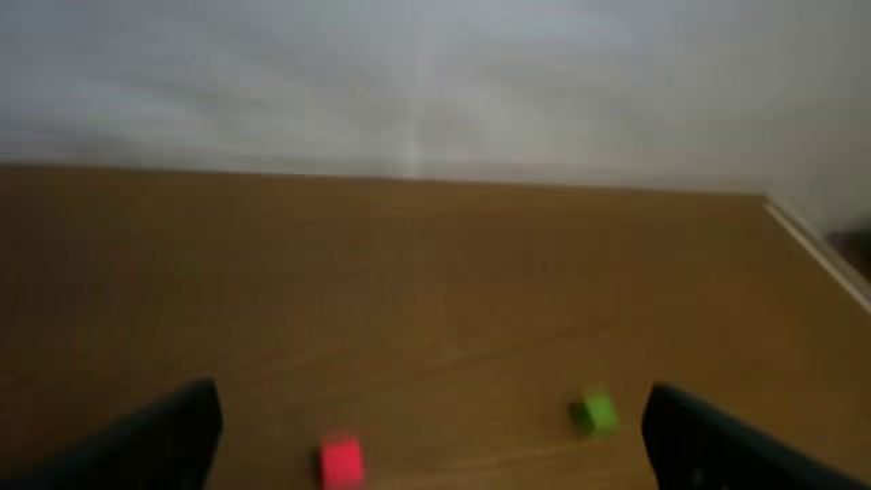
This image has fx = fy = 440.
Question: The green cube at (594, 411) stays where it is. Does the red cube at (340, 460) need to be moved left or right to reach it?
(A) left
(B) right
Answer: (B)

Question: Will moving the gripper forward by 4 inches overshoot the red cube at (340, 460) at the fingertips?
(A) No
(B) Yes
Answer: (A)

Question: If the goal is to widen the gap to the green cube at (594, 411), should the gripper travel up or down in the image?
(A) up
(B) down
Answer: (A)

